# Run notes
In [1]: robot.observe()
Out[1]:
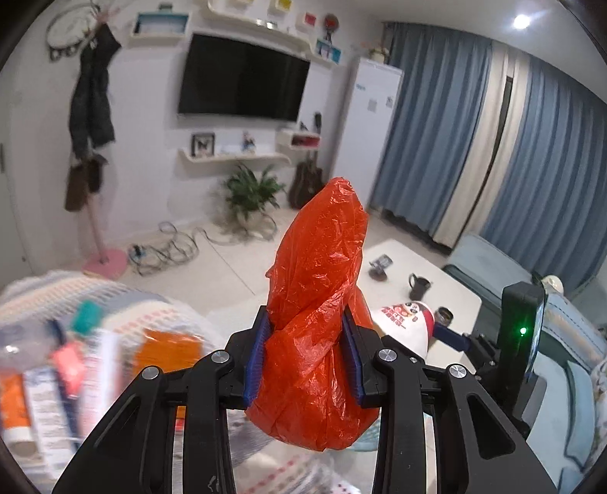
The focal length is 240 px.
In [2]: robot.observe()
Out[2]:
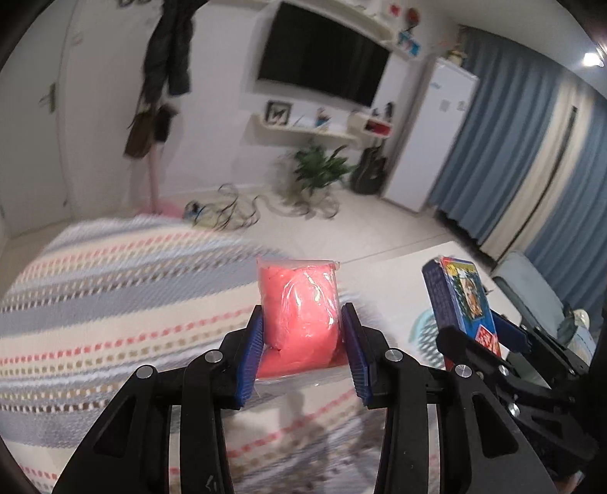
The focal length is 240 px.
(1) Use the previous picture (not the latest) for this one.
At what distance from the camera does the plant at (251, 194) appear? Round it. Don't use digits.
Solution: one hundred sixty-eight centimetres
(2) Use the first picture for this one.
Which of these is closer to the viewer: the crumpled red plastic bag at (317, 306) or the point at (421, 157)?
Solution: the crumpled red plastic bag at (317, 306)
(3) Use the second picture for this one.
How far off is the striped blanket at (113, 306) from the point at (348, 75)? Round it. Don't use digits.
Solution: two hundred two centimetres
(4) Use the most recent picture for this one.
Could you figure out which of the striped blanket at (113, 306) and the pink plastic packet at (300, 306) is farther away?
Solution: the striped blanket
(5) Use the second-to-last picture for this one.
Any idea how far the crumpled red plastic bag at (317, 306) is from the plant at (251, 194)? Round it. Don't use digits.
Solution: one hundred sixty-seven centimetres
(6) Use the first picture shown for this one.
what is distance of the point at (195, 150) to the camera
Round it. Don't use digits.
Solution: one hundred fifty-three centimetres
